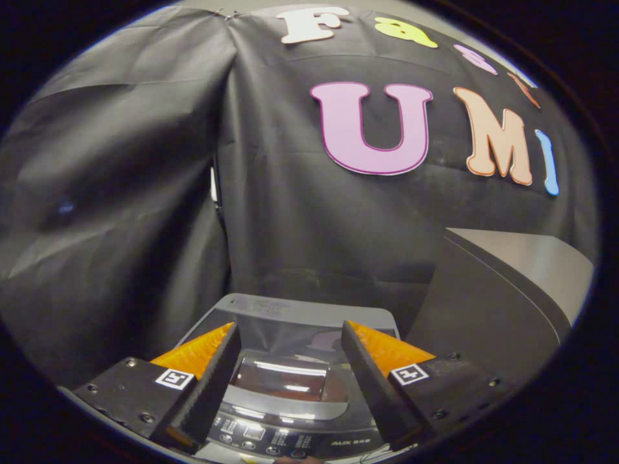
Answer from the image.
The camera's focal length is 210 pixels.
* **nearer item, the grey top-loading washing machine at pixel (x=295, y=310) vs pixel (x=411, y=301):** The grey top-loading washing machine at pixel (x=295, y=310)
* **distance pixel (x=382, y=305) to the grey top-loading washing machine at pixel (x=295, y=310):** 12 inches
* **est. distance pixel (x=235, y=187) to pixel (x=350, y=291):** 18 inches
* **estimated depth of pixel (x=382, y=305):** 22 inches
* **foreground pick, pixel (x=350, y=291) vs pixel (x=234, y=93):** Pixel (x=234, y=93)
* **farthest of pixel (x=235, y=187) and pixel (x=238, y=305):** Pixel (x=235, y=187)
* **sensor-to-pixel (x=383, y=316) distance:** 14 inches
